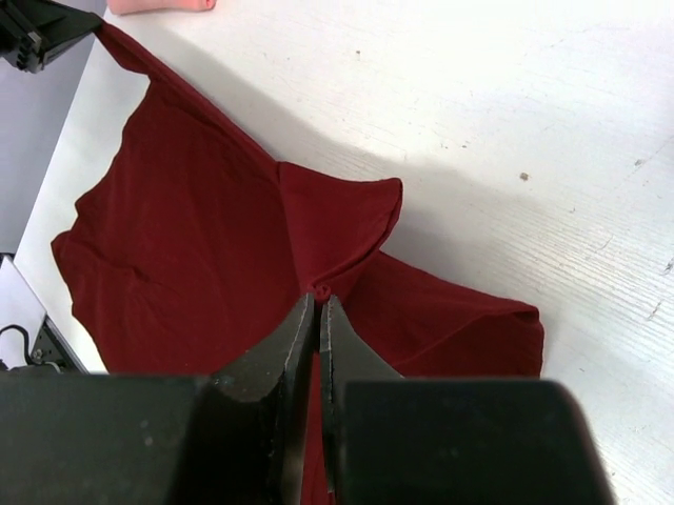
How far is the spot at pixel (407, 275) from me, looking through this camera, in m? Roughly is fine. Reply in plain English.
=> The spot at pixel (407, 275) sits 0.34 m from the camera.
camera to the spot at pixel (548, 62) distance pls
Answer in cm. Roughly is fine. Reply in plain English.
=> The distance between the lens and the spot at pixel (548, 62) is 32 cm.
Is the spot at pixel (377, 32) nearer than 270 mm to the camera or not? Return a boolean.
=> false
